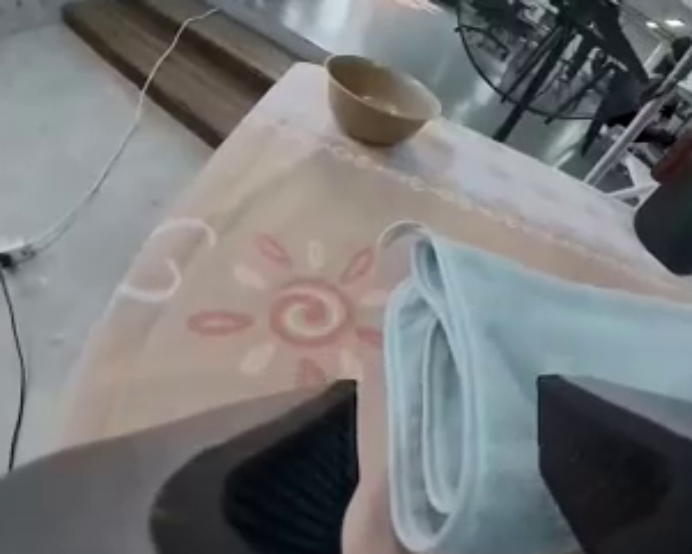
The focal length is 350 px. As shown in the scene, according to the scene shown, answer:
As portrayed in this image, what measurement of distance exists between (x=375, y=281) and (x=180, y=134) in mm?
1459

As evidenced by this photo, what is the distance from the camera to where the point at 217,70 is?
1.527 m

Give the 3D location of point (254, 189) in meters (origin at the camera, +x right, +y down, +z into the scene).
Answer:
(-0.064, -0.058, 0.239)

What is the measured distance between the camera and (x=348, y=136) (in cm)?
31.3

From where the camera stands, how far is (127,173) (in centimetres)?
117.9

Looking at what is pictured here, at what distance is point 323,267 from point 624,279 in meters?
0.332

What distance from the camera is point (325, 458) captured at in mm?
82

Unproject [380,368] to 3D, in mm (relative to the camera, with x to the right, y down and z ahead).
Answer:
(17, 49, 188)

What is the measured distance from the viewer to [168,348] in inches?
6.51

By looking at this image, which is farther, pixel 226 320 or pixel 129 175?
pixel 129 175

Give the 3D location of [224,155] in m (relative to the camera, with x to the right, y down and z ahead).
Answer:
(-0.092, -0.085, 0.250)

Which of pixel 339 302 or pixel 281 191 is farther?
pixel 281 191

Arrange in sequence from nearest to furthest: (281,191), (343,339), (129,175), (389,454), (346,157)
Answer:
(389,454), (343,339), (281,191), (346,157), (129,175)

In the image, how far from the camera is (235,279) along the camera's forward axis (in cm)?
19.7

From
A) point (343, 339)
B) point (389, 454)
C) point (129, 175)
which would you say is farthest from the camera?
point (129, 175)

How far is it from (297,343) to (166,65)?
1.800 metres

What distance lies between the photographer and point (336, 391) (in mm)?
91

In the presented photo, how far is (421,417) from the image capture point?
0.165m

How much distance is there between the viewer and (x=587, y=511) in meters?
0.066

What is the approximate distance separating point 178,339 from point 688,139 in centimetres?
52.9

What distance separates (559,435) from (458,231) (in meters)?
0.221

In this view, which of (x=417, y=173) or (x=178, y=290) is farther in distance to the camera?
(x=417, y=173)

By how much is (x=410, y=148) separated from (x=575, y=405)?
0.313 metres
